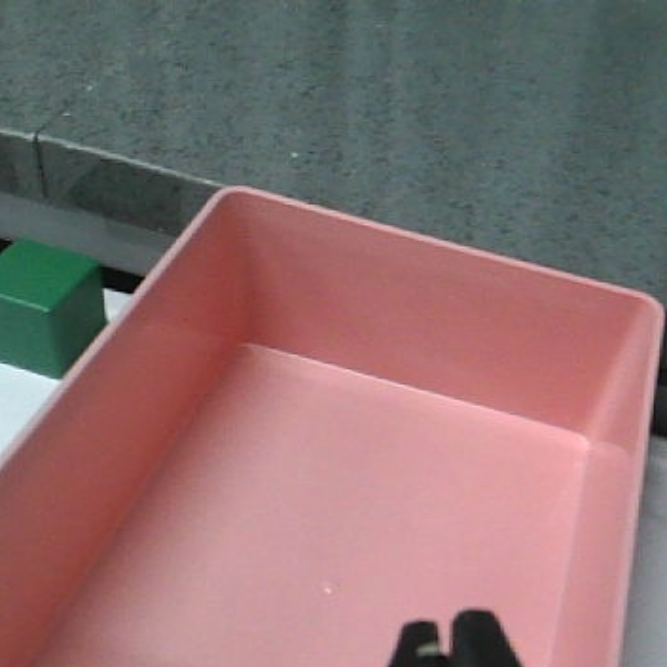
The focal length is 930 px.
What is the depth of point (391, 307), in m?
0.51
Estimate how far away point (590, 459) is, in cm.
52.0
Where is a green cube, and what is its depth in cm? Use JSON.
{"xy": [38, 298], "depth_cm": 48.8}
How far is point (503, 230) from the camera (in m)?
0.51
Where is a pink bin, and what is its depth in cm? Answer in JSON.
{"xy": [345, 427], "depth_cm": 51.5}
